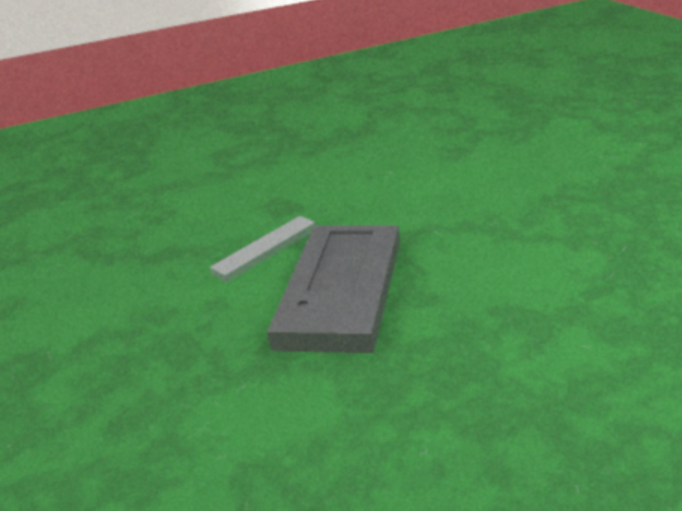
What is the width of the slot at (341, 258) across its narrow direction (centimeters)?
3.6 cm
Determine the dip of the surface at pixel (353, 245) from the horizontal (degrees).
0 degrees
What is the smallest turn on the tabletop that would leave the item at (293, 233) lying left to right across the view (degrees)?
45 degrees
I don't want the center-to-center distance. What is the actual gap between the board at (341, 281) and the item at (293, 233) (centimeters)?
1.6 cm
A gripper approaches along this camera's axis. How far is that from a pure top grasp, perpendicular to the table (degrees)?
58 degrees
